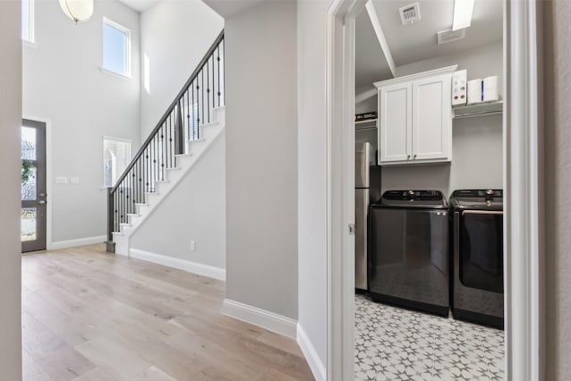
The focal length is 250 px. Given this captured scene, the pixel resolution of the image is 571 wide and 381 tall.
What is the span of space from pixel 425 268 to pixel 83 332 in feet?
9.52

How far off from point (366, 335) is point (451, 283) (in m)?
0.95

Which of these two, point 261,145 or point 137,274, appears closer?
point 261,145

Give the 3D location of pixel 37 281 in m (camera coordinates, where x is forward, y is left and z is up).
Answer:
(3.05, 2.98, -1.09)

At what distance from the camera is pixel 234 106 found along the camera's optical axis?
88.2 inches

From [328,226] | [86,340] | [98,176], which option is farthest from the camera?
[98,176]

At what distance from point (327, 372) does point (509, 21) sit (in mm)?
1550

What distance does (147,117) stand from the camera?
20.4 ft

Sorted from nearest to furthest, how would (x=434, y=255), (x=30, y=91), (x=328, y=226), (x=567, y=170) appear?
(x=567, y=170)
(x=328, y=226)
(x=434, y=255)
(x=30, y=91)

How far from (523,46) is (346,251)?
1.11 meters

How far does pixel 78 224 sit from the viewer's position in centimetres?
503

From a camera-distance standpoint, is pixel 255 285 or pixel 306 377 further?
pixel 255 285

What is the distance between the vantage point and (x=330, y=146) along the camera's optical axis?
1370 mm

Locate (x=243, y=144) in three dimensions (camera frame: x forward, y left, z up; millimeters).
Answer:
(2190, 359, 398)

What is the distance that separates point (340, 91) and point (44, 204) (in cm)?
569

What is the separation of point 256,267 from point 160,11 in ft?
22.1

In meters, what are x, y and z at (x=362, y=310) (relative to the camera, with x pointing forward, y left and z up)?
(2.43, -0.74, -1.15)

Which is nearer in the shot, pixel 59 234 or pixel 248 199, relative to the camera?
pixel 248 199

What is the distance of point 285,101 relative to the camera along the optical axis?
1.97 m

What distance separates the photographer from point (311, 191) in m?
1.64

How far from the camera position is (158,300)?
253cm

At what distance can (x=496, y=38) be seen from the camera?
255cm

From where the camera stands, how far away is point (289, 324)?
1923 mm
